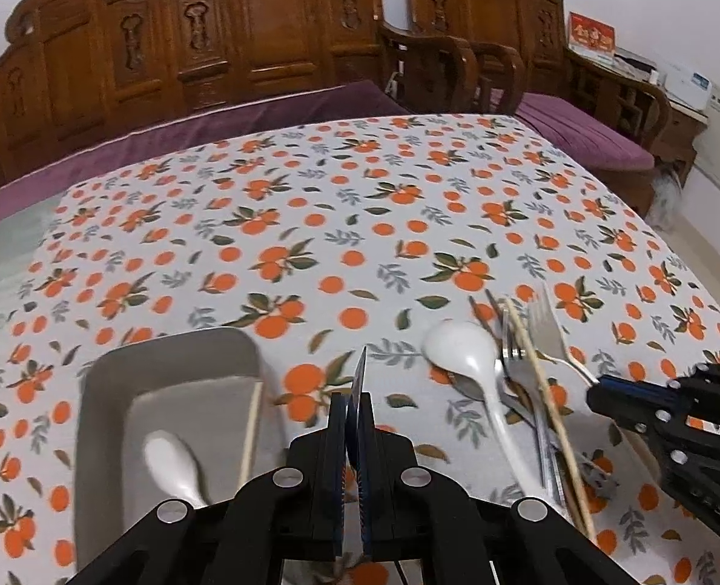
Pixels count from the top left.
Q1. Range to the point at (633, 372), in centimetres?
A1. 25.3 centimetres

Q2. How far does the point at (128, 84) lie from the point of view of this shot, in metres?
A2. 0.887 metres

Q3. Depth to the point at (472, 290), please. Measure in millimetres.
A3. 314 millimetres

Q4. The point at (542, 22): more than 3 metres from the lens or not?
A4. no

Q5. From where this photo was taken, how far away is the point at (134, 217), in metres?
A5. 0.402 metres

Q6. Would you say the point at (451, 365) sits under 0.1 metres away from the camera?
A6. no

